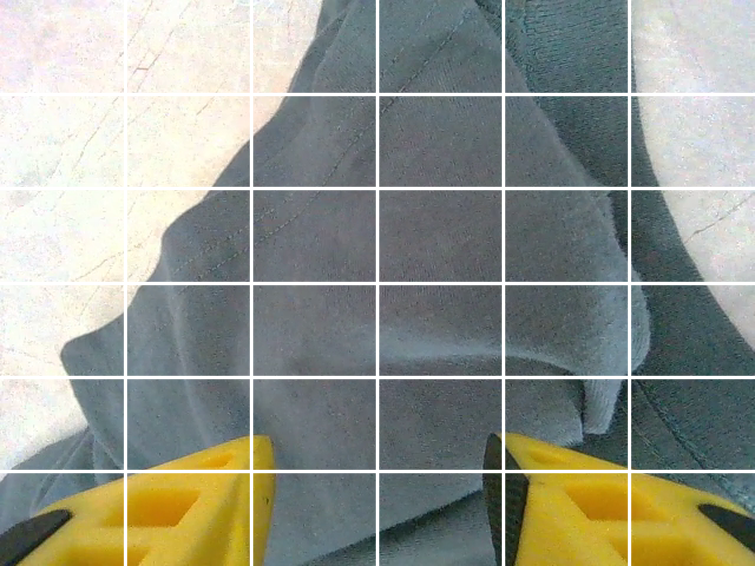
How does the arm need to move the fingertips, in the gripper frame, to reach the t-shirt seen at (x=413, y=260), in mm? right 9 millimeters, up 26 millimeters, forward 40 millimeters
